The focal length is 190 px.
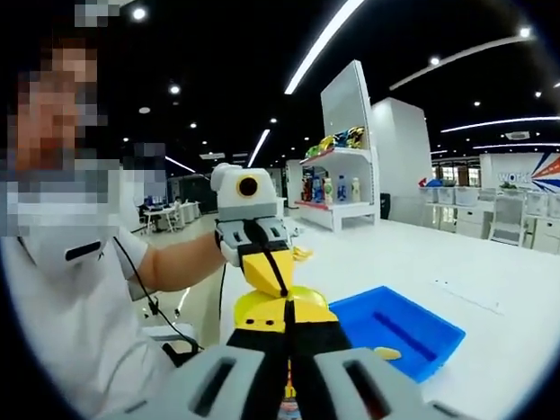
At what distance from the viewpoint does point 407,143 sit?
245.3 centimetres

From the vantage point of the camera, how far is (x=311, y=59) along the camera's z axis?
166.1 centimetres

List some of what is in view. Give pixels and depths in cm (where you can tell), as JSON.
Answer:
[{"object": "yellow chip bag", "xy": [309, 297]}, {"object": "white worktop", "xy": [500, 290]}, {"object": "blue box", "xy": [401, 328], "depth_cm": 26.0}]

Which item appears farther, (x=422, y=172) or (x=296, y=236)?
(x=422, y=172)

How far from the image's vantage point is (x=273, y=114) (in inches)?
154.05

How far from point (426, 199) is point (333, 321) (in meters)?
2.913

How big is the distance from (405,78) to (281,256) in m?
3.326

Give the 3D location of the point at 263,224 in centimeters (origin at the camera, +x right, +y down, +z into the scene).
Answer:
(-2.0, 1.7, 22.9)

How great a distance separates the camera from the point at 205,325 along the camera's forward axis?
1.397m

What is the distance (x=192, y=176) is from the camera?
233.97 inches

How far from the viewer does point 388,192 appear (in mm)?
2672

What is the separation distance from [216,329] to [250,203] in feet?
5.277

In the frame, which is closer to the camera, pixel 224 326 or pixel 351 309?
pixel 351 309

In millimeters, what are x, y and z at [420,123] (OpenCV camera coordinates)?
(2585, -1636, 2552)

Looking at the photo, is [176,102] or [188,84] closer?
[188,84]

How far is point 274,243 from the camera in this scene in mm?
189

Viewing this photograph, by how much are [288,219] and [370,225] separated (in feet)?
2.551

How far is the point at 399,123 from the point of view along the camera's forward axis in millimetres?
2401
